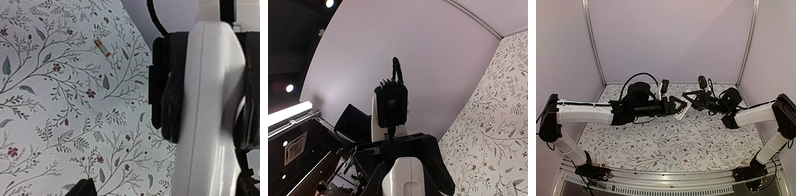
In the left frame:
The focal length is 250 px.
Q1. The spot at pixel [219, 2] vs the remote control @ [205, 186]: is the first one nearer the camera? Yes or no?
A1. No.

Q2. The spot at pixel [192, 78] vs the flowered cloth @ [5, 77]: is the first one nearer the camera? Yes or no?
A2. Yes.

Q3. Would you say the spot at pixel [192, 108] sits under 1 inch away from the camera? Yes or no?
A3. No.

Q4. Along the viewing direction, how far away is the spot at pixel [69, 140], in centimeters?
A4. 36.6 centimeters.

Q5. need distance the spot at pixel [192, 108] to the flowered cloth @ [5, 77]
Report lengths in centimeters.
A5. 32.2 centimeters.

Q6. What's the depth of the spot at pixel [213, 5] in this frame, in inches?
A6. 5.5 inches.

